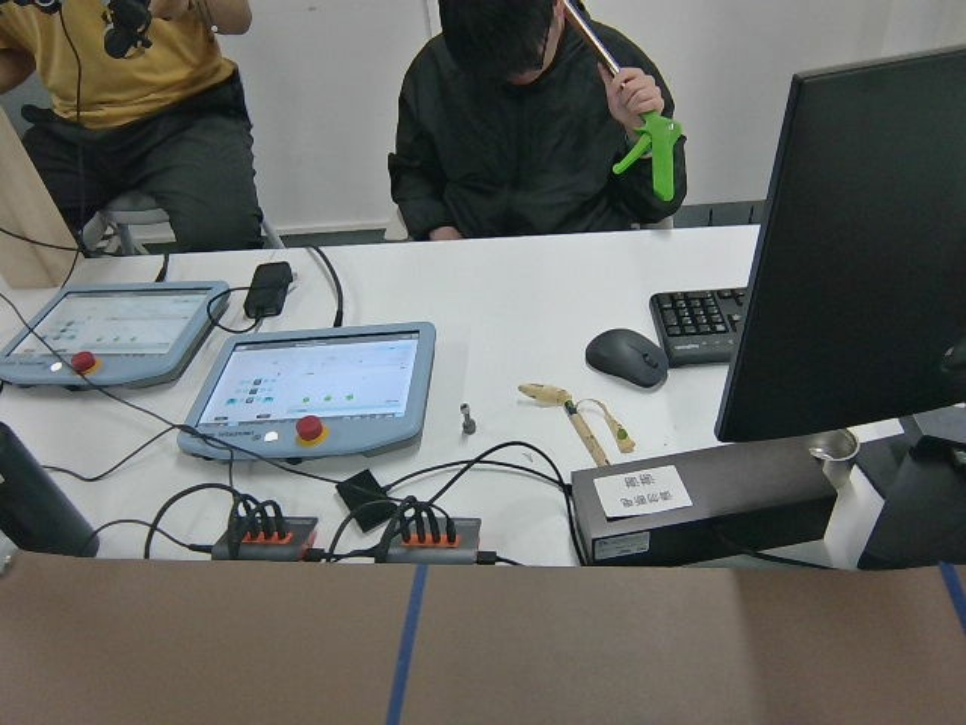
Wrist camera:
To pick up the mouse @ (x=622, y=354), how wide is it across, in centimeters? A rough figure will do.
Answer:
roughly 6 cm
